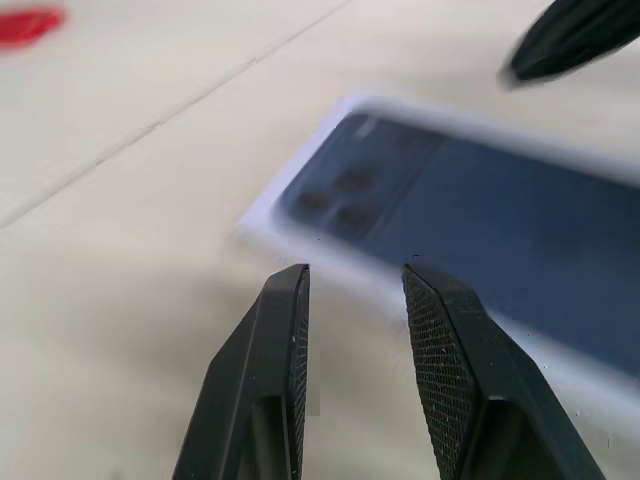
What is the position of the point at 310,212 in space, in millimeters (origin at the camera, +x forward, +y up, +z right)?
(152, 11, -4)

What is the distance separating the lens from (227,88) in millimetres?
246

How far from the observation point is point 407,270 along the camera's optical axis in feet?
0.31

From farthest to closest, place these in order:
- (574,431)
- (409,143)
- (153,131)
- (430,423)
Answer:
(153,131) → (409,143) → (430,423) → (574,431)

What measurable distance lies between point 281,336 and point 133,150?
7.67 inches

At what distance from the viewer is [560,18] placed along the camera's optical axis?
0.16 metres

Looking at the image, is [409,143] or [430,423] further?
[409,143]

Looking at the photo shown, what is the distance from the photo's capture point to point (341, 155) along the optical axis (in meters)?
0.17

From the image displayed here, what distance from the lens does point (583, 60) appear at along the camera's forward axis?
0.15m

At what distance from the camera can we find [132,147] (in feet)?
0.73

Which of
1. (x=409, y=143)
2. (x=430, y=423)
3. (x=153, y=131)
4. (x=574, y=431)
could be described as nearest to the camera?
(x=574, y=431)

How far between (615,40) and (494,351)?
0.15m

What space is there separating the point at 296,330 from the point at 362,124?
131 mm

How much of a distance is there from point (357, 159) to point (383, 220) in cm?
3.4

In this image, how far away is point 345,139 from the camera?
0.566 ft

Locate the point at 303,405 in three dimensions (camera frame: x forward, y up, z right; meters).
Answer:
(0.074, -0.031, -0.003)

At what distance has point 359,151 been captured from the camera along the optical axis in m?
0.17

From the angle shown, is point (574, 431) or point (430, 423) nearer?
point (574, 431)

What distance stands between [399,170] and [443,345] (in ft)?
0.33

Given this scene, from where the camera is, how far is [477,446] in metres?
0.06

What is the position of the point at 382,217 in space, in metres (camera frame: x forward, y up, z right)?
(0.144, 0.009, 0.023)
